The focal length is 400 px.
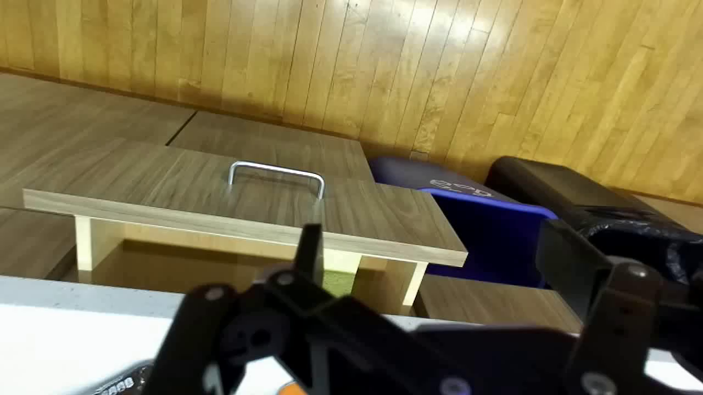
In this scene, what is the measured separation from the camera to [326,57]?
1.10 meters

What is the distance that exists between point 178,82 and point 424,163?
28.99 inches

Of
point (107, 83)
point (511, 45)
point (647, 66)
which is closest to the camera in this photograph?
point (107, 83)

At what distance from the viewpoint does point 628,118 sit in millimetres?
1299

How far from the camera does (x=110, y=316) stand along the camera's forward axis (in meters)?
0.36

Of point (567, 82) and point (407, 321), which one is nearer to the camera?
point (407, 321)

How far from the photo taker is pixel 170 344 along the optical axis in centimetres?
8.7

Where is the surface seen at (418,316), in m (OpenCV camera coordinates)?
(0.082, 0.159, 0.515)

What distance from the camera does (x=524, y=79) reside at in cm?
120.0

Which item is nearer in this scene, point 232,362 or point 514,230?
point 232,362

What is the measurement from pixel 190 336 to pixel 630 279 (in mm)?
112

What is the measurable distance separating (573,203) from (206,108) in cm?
99.0

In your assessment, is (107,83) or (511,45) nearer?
(107,83)

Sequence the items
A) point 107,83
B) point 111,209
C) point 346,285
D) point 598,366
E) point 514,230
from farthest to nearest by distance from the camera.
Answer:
point 107,83 > point 514,230 > point 346,285 > point 111,209 > point 598,366

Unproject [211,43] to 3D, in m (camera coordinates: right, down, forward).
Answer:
(-0.379, -0.393, 1.054)

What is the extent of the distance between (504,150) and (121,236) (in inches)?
44.47

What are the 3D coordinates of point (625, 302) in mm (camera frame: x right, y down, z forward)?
(63, 26, 94)

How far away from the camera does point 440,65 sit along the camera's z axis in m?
1.15

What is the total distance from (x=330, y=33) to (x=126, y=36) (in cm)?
52.1

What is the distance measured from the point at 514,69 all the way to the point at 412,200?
85.1 centimetres

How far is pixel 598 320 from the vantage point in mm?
86

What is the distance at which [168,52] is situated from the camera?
3.448ft

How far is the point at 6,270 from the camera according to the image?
16.56 inches
